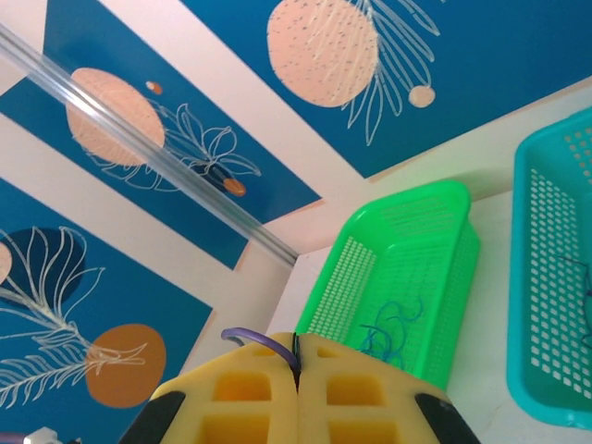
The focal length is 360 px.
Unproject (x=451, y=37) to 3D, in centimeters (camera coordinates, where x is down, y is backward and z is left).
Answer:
(-22.6, -44.1, -19.3)

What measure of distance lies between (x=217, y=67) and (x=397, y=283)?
18.96 inches

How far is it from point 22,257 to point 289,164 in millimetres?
541

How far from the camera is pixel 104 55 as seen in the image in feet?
2.28

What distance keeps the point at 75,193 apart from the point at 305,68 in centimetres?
55.3

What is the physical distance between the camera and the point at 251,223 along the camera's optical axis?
975 mm

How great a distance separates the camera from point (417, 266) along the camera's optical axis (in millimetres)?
621

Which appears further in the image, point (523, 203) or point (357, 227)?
point (357, 227)

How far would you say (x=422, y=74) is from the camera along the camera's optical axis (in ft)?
1.61

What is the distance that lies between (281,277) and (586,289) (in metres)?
0.72

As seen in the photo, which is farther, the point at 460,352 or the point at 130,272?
the point at 130,272

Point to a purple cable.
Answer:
(248, 336)

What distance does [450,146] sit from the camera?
0.57 m

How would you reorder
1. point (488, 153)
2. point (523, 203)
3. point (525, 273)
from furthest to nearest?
point (488, 153), point (523, 203), point (525, 273)

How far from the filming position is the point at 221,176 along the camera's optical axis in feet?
2.86

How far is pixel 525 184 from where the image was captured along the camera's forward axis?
0.43m

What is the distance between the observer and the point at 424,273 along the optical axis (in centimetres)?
60.1

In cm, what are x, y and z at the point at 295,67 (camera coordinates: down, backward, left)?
(-23.8, -55.7, -0.2)
